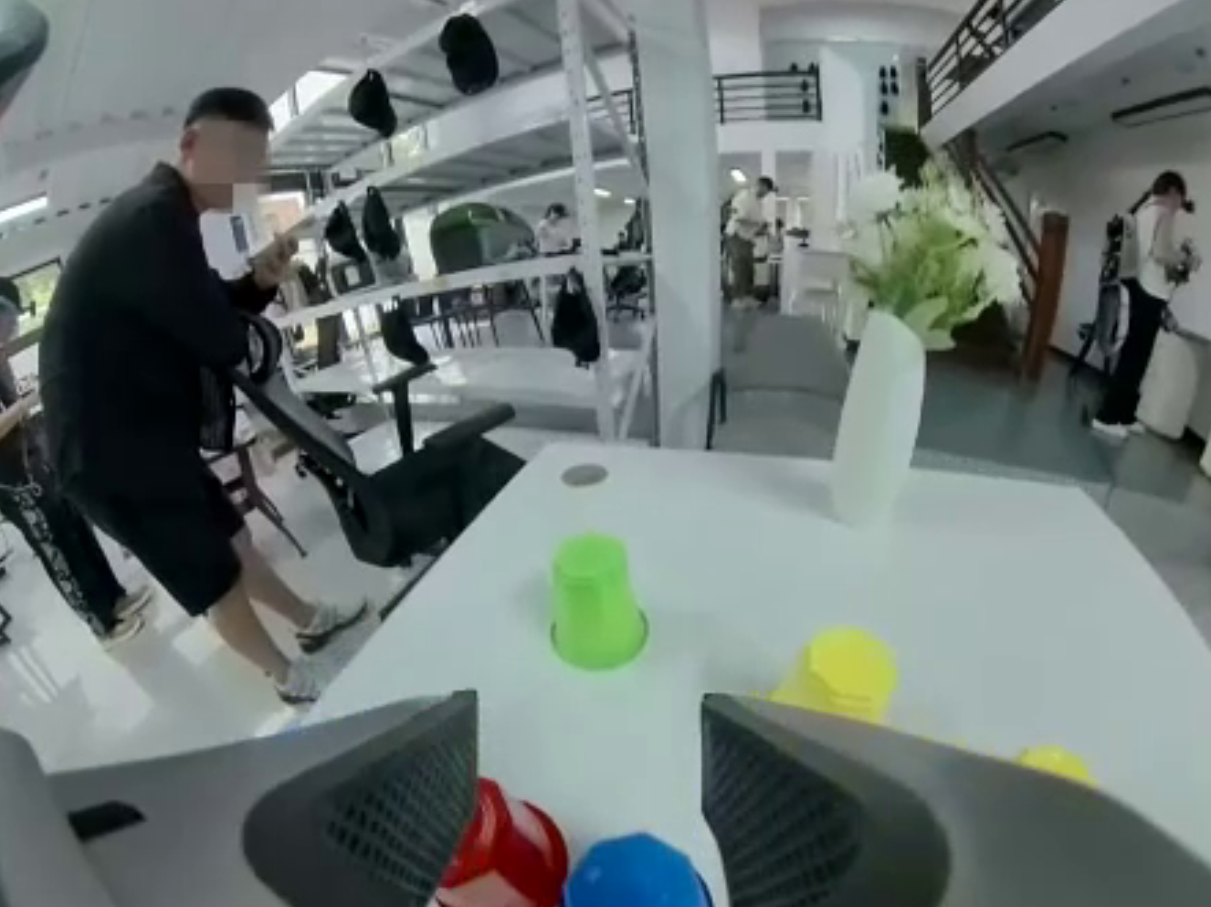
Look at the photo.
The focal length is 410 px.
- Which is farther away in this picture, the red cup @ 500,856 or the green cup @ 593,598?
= green cup
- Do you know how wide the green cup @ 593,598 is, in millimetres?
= 59
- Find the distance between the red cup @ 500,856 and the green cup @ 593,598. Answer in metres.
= 0.153
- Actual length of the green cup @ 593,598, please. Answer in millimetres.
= 97
